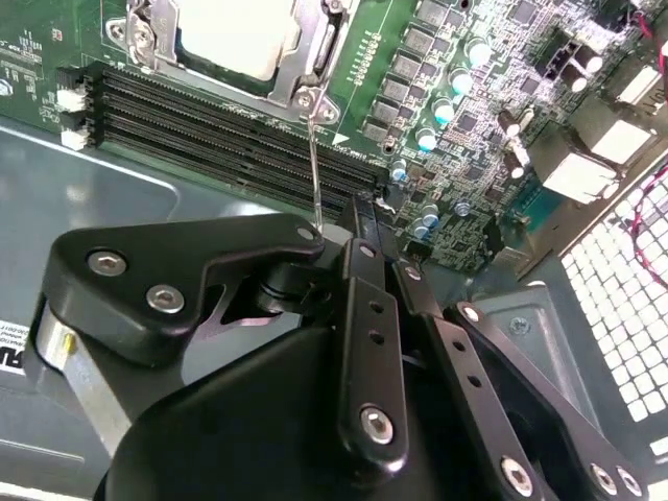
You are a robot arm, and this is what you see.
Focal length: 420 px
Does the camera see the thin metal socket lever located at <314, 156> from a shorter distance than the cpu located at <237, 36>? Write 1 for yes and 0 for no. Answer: 0
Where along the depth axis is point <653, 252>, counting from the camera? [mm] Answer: 141 millimetres
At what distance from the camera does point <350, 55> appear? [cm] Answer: 16.9 centimetres
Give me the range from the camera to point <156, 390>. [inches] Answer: 2.6 inches
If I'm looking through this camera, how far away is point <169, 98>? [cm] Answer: 18.6 centimetres
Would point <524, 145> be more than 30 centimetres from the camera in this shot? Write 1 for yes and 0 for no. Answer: 0
